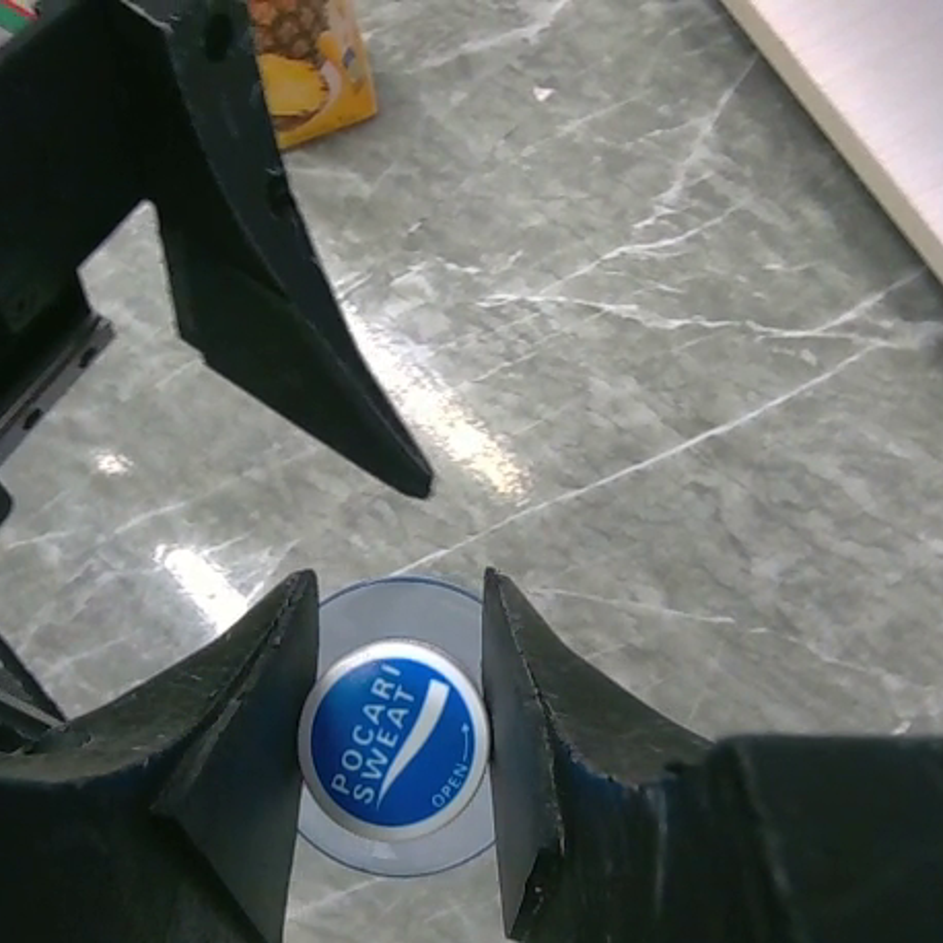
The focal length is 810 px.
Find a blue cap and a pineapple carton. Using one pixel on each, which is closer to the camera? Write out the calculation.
Blue cap: pixel (396, 725), depth ≈ 12.1 cm
Pineapple carton: pixel (309, 40), depth ≈ 38.6 cm
Comparison: 12.1 < 38.6
Closer to the camera: blue cap
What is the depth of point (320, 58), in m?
0.40
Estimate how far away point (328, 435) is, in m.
0.20
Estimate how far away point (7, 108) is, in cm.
12.1
